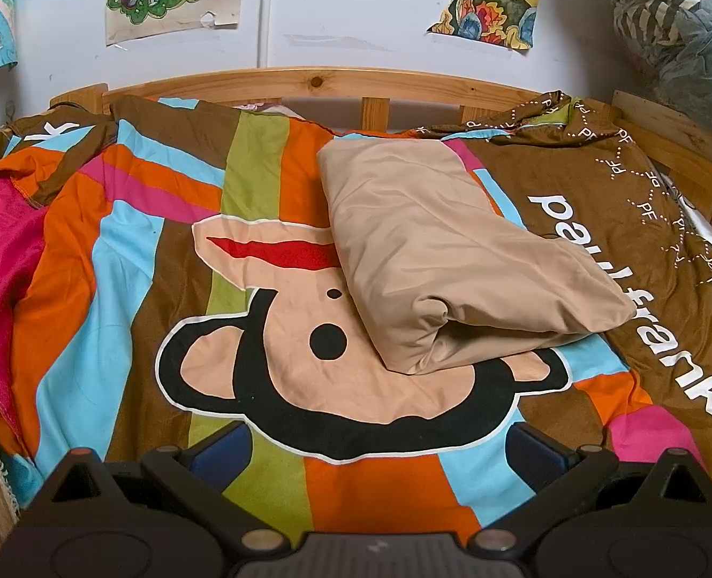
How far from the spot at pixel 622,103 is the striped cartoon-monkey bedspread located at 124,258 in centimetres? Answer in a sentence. The actual distance between the striped cartoon-monkey bedspread located at 124,258 and the spot at pixel 622,103 is close to 98.6 centimeters.
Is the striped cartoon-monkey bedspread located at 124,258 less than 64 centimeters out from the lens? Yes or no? Yes.
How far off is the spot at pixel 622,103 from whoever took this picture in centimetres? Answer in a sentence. The spot at pixel 622,103 has a depth from the camera of 69.2 centimeters.
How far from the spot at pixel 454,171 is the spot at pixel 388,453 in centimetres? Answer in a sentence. The distance of the spot at pixel 388,453 from the spot at pixel 454,171 is about 37.1 centimeters.
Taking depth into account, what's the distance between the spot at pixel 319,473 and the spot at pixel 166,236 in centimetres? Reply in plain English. Straight-line distance, the spot at pixel 319,473 to the spot at pixel 166,236: 27.0 centimeters.
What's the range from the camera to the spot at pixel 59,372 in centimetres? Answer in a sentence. The estimated depth of the spot at pixel 59,372 from the camera is 19.6 centimeters.
